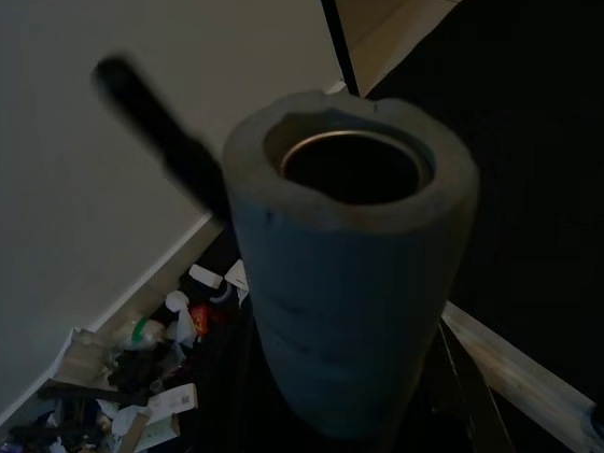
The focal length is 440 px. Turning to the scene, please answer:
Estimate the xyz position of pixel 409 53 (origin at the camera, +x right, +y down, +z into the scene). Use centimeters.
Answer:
(24.9, -40.3, 100.5)

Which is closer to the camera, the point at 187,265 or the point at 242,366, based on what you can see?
the point at 242,366

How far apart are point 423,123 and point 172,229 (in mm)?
793

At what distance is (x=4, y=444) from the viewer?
2.496 feet

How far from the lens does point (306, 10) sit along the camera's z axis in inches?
30.38

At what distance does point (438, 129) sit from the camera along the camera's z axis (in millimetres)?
63

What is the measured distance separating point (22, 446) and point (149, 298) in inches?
12.68

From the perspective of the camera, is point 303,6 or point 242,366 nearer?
point 242,366

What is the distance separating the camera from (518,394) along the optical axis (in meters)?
0.645

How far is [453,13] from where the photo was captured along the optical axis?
3.352ft

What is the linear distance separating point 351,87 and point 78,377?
76.4 centimetres

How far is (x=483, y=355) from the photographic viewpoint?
2.236ft

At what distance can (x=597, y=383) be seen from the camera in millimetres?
621

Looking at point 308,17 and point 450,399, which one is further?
point 308,17

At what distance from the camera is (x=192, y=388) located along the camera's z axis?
2.440 ft

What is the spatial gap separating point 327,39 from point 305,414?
0.862m

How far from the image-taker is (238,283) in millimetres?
823

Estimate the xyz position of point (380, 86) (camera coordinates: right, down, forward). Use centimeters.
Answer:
(17.6, -31.5, 97.8)

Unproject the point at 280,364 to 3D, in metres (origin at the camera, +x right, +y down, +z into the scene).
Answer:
(-0.003, 0.020, 0.061)

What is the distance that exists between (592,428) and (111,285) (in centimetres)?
79.4
